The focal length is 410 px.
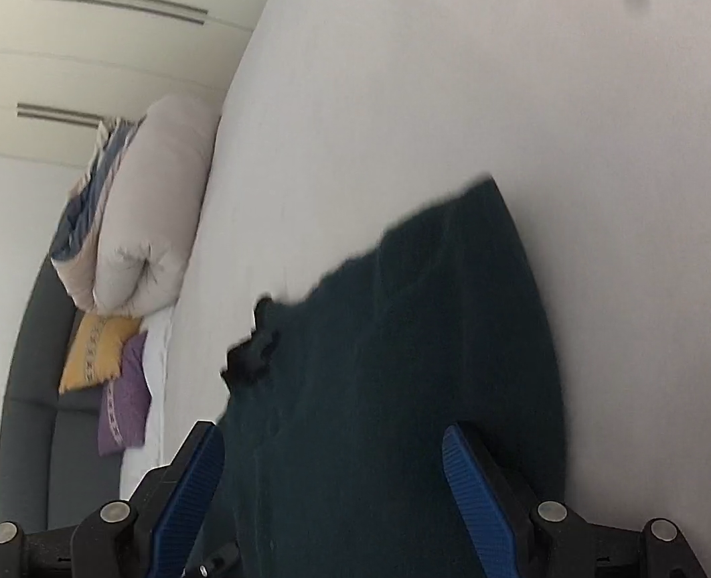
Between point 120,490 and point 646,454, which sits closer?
point 646,454

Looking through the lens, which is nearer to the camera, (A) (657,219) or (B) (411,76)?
(A) (657,219)

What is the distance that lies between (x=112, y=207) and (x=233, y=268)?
805 mm

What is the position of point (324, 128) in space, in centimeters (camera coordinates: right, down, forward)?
(-3.4, -18.8, 46.2)

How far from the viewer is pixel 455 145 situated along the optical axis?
25.6 centimetres

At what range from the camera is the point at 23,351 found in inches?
62.00

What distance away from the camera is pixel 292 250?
469mm

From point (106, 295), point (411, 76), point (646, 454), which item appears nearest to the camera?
point (646, 454)

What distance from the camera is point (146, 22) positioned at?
6.238 feet

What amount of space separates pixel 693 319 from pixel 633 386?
35mm

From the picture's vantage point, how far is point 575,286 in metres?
0.16

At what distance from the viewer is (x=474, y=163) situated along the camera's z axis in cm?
23.7

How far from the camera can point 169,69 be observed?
2.22 m

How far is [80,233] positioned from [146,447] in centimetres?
77.8

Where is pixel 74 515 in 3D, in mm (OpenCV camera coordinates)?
(-1283, 1006, 1376)

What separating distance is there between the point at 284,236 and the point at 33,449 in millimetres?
1863

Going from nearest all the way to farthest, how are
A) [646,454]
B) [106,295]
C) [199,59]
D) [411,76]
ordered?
[646,454]
[411,76]
[106,295]
[199,59]

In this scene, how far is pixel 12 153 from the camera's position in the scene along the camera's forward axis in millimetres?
2207

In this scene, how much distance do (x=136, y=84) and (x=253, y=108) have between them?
6.591 feet

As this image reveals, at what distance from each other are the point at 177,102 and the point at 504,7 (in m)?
1.63

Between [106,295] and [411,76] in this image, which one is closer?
[411,76]

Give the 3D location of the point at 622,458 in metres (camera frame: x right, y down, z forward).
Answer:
(0.103, 0.061, 0.126)

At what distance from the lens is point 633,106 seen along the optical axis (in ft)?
0.46
